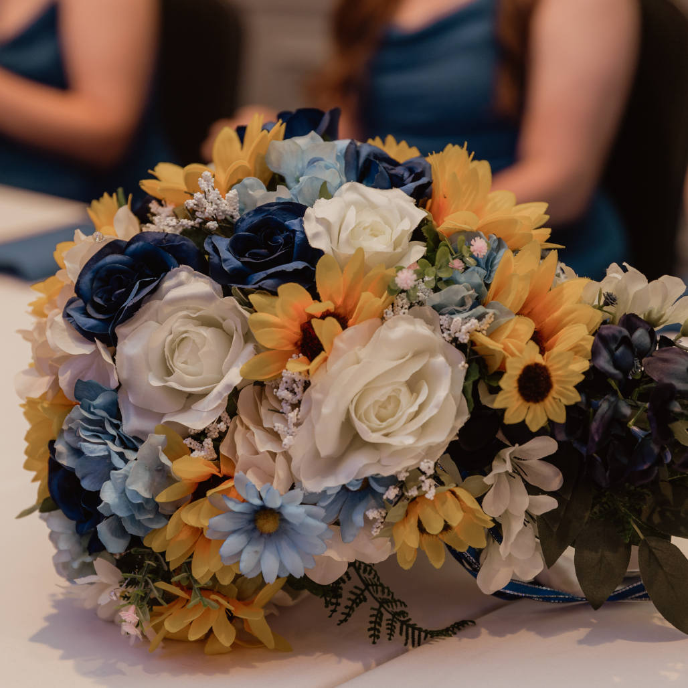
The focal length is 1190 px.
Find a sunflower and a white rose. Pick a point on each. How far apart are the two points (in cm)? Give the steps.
Sunflower: at (312, 318), depth ~ 67.2 cm
White rose: at (380, 402), depth ~ 66.0 cm
Gap in the image plane ~ 6.0 cm
Depth gap = 67.2 - 66.0 = 1.2 cm
Total distance = sqrt(gap in the image plane**2 + depth gap**2) = sqrt(6.0**2 + 1.2**2) = 6.1 cm
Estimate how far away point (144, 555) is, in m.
0.73
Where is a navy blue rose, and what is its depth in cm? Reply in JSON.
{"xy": [125, 280], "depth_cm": 71.1}
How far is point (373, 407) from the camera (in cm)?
65.8
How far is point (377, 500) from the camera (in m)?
0.68
